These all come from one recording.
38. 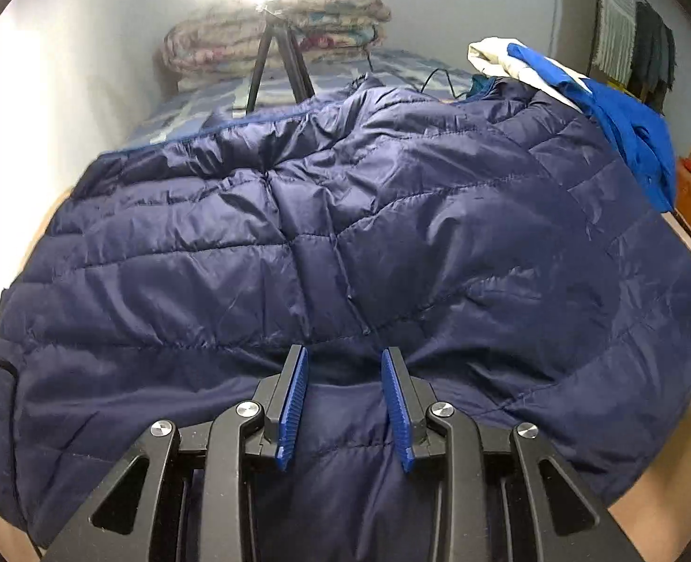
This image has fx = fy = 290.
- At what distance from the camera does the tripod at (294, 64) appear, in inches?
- 12.6 inches.
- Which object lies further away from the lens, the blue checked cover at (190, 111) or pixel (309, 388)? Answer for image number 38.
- The blue checked cover at (190, 111).
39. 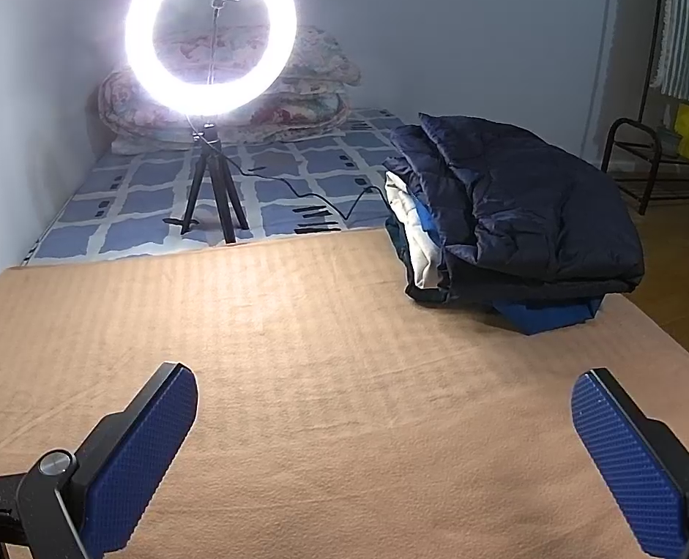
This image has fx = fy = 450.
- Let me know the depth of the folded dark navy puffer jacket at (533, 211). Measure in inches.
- 13.8 inches.
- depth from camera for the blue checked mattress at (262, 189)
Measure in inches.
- 36.5 inches.
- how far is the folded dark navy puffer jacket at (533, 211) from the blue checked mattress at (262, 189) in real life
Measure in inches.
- 26.7 inches.
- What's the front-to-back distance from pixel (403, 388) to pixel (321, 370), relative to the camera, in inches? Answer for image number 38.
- 1.2 inches.
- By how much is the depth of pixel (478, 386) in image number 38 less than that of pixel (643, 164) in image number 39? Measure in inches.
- 79.4 inches.
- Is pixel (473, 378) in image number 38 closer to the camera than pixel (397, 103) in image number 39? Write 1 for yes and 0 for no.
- 1
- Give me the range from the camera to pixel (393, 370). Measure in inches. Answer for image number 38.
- 3.8 inches.
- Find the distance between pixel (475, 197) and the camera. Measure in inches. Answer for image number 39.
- 14.2 inches.
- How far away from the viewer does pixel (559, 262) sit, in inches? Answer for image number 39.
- 13.2 inches.
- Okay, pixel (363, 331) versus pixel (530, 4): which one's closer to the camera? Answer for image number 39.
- Pixel (363, 331).
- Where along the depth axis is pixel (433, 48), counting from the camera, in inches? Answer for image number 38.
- 41.9 inches.
